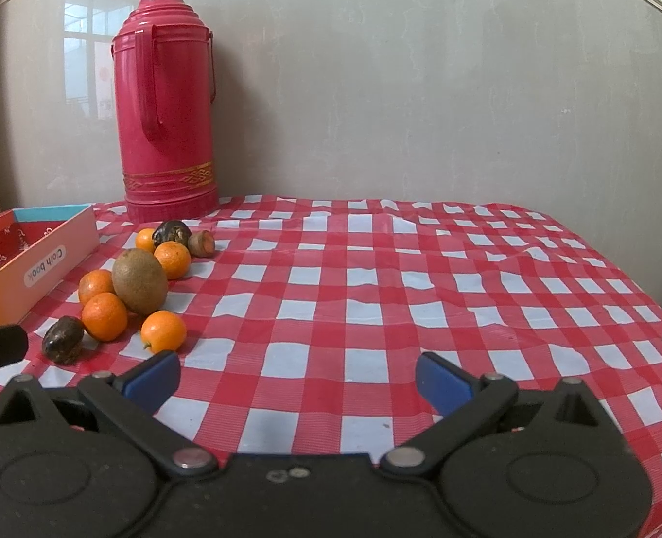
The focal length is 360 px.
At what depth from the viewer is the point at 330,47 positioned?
19.85 inches

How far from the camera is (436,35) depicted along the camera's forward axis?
487 mm

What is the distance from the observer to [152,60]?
0.35 metres

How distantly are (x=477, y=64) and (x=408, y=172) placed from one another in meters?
0.23

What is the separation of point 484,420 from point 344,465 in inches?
1.33

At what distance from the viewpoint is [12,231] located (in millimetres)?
376

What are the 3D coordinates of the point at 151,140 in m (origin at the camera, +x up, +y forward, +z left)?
(0.172, 0.419, 0.235)

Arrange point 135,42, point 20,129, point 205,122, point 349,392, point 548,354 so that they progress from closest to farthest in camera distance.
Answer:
point 349,392 → point 548,354 → point 135,42 → point 205,122 → point 20,129

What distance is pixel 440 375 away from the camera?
11.3 centimetres

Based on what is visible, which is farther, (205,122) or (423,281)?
(205,122)

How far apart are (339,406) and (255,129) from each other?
0.49 meters

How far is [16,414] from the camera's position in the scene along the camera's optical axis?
5.7 cm

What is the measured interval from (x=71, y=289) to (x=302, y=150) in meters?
0.41

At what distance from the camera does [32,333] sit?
23.9 cm

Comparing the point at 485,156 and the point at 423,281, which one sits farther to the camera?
the point at 485,156

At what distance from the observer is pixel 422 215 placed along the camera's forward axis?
0.53 meters

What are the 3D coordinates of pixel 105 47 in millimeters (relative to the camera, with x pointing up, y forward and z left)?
(420, 486, 412)

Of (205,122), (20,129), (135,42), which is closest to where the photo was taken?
(135,42)

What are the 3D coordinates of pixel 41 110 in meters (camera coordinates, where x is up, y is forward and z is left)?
(0.343, 0.529, 0.607)

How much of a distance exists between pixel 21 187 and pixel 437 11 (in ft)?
3.10

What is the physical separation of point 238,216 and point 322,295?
0.24 meters

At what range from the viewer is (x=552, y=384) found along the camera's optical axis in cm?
22.0

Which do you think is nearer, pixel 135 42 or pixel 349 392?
pixel 349 392
